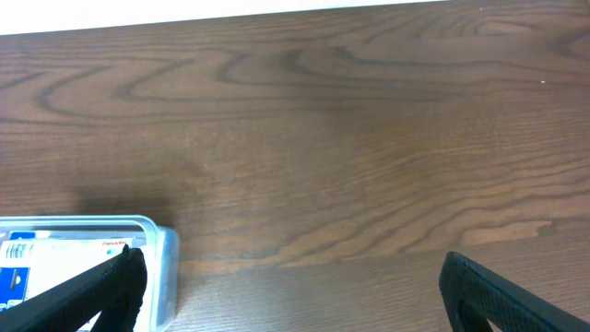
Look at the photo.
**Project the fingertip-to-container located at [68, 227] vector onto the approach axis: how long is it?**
The container lies ahead of the gripper tips, along the gripper axis, by 8.1 inches.

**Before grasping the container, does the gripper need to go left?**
yes

